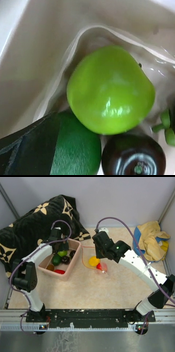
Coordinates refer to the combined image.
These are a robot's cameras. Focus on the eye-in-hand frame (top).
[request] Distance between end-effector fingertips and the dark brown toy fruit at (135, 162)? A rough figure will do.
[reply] ~0.06m
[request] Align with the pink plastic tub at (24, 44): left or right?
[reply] Left
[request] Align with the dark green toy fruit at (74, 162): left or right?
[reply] Left
